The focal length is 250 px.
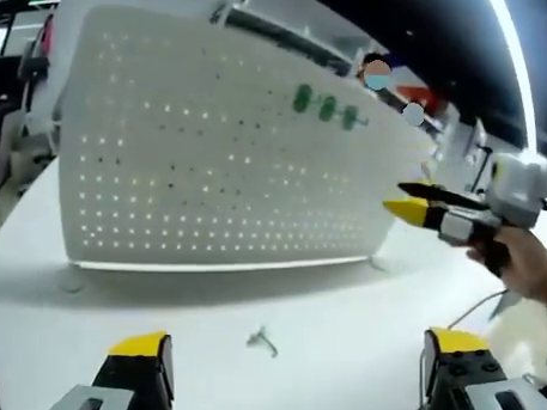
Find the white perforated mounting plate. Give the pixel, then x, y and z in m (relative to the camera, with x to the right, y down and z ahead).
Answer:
[208,151], at (-0.088, -0.073, 0.334)

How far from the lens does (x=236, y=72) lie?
0.294m

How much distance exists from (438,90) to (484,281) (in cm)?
435.9

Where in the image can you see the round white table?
(53, 282)

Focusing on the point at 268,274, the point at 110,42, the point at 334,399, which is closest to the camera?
the point at 110,42

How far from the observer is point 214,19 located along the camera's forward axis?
2.116 metres

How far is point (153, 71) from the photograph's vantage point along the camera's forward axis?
0.250m

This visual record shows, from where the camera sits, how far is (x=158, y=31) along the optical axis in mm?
226

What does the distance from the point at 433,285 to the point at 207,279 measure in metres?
0.634

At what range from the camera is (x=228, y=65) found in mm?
285

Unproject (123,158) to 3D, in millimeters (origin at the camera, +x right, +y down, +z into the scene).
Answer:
(-194, -61, 284)

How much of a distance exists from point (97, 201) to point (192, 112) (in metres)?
0.176

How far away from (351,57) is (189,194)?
302.4cm

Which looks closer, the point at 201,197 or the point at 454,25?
the point at 201,197

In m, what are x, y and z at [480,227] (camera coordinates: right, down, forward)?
(0.217, 0.022, 0.202)

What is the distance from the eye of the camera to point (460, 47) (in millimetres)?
2157

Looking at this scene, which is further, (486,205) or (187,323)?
(187,323)

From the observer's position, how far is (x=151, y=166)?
1.007 ft

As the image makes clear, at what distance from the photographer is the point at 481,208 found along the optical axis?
0.224 metres

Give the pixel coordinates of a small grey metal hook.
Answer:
(260, 341)
